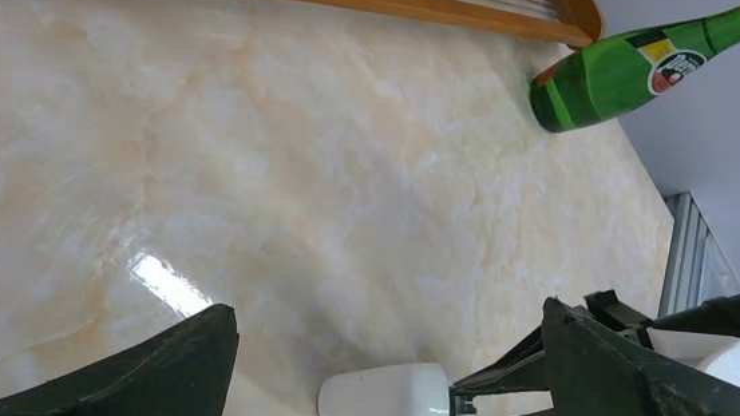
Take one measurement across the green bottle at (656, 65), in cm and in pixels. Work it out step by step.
Physical size ≈ 5.2 cm
Edges: (641, 30), (667, 88)
Apparent size = sqrt((667 - 641)^2 + (88 - 30)^2) = 64 px
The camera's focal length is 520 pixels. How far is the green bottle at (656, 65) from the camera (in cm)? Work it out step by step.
Distance = focal length * physical size / apparent size = 520 * 5.2 / 64 = 42.2 cm
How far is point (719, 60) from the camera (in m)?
0.59
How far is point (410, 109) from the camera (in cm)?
37.7
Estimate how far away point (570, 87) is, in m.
0.47
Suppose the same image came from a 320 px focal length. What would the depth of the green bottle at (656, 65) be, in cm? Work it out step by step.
Distance = focal length * physical size / apparent size = 320 * 5.2 / 64 = 26.0 cm
